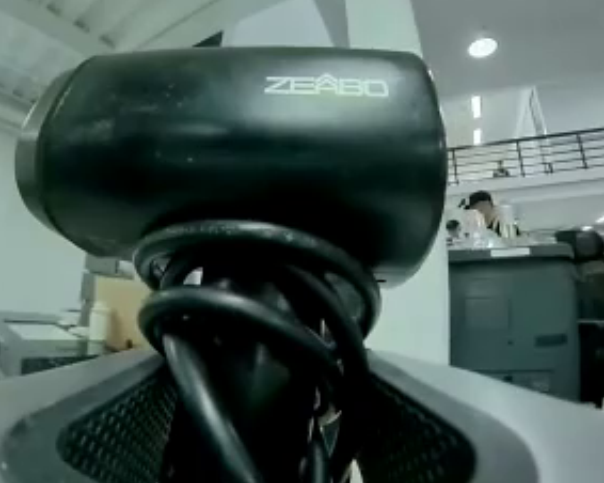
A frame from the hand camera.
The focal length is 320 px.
Compute the depth of pixel [425, 3] in camera coordinates. In feet, please.
=> 12.3 feet or so.
I'm trying to tell which is farther from the camera, pixel [485, 172] or the black barrel at [231, 165].
=> It's pixel [485, 172].
how far the black barrel at [231, 165] from pixel [506, 193]
In feet, please.
=> approx 21.7 feet
Distance from pixel [167, 13] to pixel [425, 3], in feet?
=> 13.2 feet or so.
Distance between pixel [109, 11] and pixel [485, 172] please
In feet, please.
=> Somewhere around 21.2 feet.
What depth does the camera see pixel [504, 165] at, in feet?
=> 18.6 feet from the camera.
Would you say pixel [506, 193] is behind pixel [167, 13], depth-wise, from the camera's view?
=> yes
